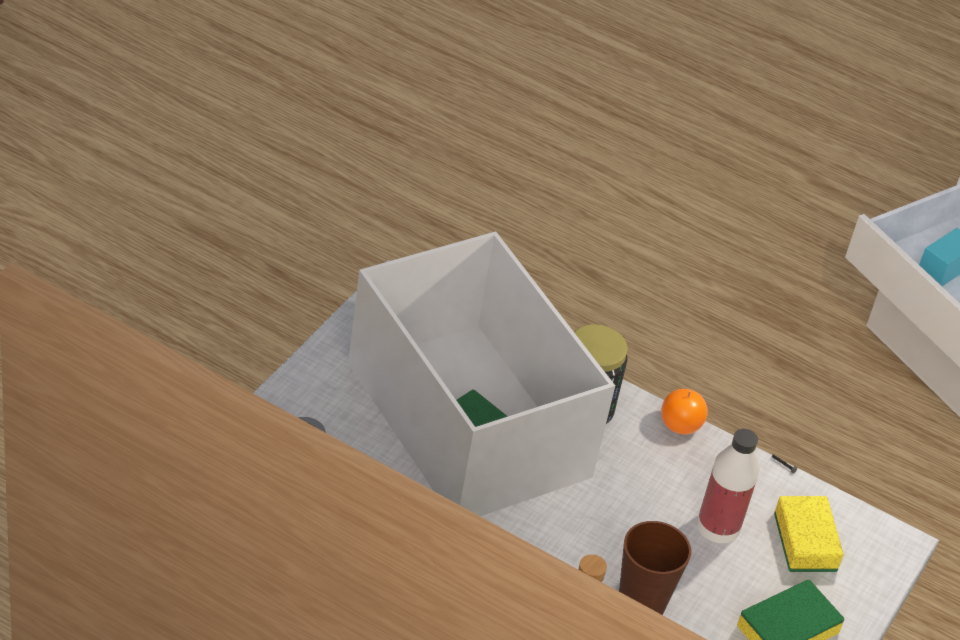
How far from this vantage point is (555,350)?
109.31 inches

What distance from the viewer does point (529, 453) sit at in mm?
2680

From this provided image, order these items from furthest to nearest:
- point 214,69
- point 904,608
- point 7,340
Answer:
point 214,69
point 904,608
point 7,340

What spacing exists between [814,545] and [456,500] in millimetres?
448

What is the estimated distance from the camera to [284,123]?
4233 millimetres

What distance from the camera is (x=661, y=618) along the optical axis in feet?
6.334

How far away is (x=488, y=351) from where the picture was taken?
2.926 m

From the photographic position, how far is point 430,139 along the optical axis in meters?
4.254

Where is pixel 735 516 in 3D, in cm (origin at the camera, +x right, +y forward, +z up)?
(31.6, 270.5, -24.3)

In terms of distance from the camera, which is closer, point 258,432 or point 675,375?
point 258,432

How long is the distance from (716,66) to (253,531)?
102.25 inches

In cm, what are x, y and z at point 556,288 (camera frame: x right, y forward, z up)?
(14.0, 399.5, 5.8)

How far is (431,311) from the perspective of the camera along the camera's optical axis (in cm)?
288.5

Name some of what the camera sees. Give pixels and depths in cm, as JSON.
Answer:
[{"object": "bottle", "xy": [730, 489], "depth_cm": 267.0}]

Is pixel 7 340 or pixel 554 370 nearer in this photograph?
pixel 7 340

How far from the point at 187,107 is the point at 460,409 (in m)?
1.784

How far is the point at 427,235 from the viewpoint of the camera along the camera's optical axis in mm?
4053

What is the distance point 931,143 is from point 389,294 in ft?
6.423
